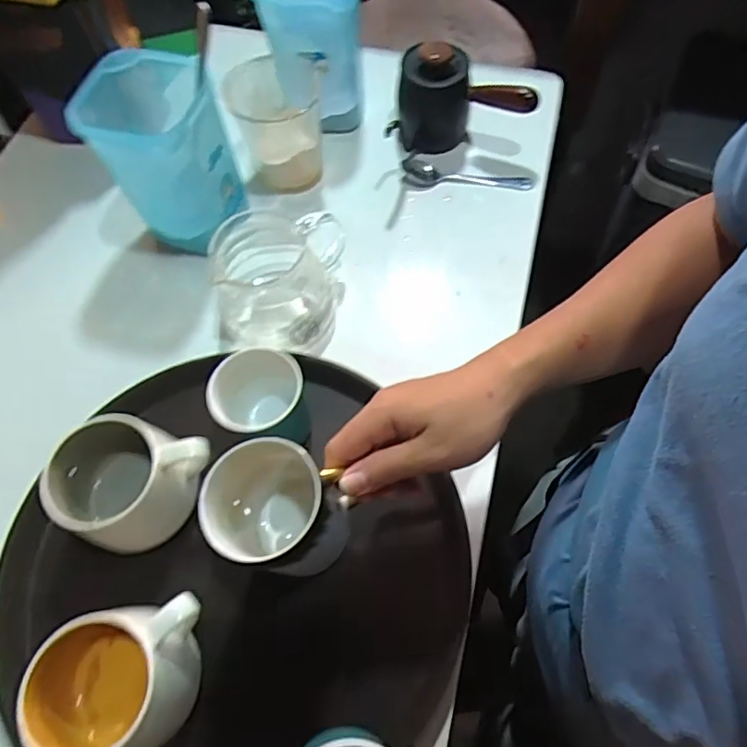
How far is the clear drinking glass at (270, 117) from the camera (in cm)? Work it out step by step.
Edge pixels: (252, 58), (308, 189)
Physical size across the view: about 14.3 cm
Size in the image = sqrt((308 - 252)^2 + (189 - 58)^2) = 142 px
Focal length: about 550 px
Distance from the camera = focal length * physical size / size in the image = 550 * 14.3 / 142 = 55.4 cm
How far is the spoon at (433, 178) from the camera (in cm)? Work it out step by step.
Edge pixels: (400, 164), (532, 187)
Physical size across the view: about 14.2 cm
Size in the image = sqrt((532 - 400)^2 + (187 - 164)^2) = 134 px
Distance from the camera = focal length * physical size / size in the image = 550 * 14.2 / 134 = 58.3 cm
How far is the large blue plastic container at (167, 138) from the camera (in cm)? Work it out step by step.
Edge pixels: (103, 56), (232, 215)
Physical size across the view: about 18.4 cm
Size in the image = sqrt((232 - 103)^2 + (215 - 56)^2) = 205 px
Distance from the camera = focal length * physical size / size in the image = 550 * 18.4 / 205 = 49.4 cm
